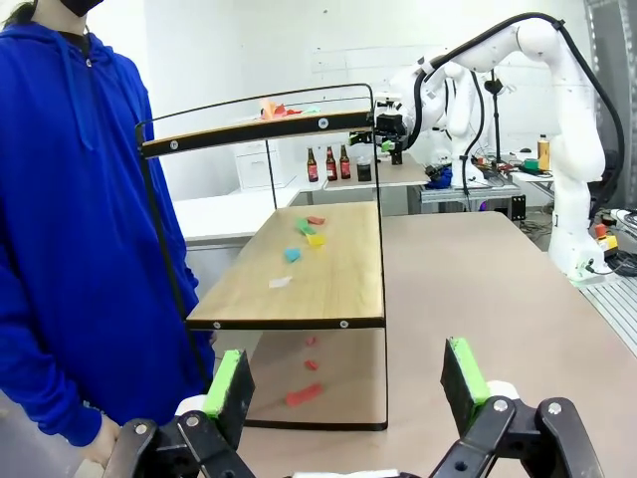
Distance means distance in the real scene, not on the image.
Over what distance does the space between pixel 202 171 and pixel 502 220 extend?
1.832m

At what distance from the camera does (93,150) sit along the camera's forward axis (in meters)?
0.432

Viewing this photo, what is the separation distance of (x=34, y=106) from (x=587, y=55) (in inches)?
177.48

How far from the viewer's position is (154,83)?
1765 mm

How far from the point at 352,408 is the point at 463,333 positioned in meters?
0.223

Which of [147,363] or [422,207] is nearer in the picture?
[147,363]

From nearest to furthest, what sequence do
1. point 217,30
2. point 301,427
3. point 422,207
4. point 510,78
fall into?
point 301,427 < point 422,207 < point 217,30 < point 510,78

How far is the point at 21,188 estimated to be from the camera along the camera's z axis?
0.345m

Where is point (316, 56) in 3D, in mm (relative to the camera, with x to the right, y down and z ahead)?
(-52, -1667, 2896)

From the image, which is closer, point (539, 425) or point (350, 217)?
point (539, 425)

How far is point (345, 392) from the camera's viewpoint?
0.446m

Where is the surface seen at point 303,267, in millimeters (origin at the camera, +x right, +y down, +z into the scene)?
(-23, 27, 435)

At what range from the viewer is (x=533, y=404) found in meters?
0.363

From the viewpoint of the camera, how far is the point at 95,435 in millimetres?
424

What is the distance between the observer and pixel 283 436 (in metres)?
0.385

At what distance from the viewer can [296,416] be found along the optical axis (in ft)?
1.360

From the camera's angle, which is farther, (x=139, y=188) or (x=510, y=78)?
(x=510, y=78)

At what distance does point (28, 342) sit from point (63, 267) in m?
0.121

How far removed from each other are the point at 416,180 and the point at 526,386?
178.1cm

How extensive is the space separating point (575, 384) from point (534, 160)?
76.52 inches

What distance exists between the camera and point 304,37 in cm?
283.5

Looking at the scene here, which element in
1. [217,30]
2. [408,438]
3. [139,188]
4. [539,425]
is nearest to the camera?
[539,425]

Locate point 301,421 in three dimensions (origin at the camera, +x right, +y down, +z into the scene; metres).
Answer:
(-0.025, 0.215, 0.406)
